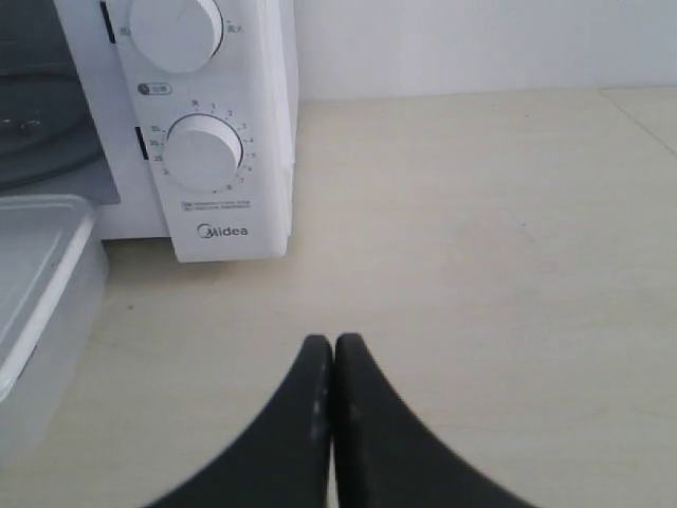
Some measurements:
(1) How wide must the gripper open to fit around the dial panel (mm)? Digits only.
Solution: 46
(2) how far away is the container at (x=37, y=296) from the dial panel at (x=206, y=148)
In mm, please. Digits only.
Solution: 125
(3) Camera-to-container range (mm)? Digits only.
Solution: 294
